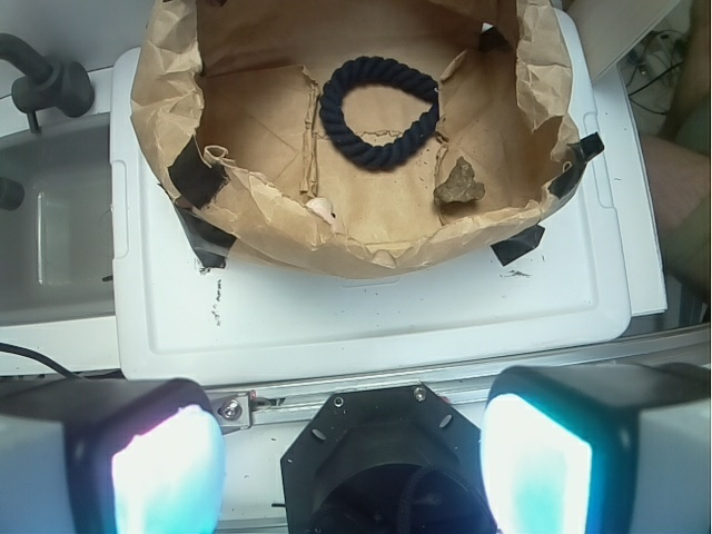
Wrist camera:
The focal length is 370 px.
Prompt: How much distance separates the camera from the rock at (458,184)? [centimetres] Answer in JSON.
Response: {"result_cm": 25.9}

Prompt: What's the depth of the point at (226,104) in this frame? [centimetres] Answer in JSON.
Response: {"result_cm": 29.6}

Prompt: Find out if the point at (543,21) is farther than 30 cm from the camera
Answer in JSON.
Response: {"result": false}

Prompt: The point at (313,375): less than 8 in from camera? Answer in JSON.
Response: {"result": false}

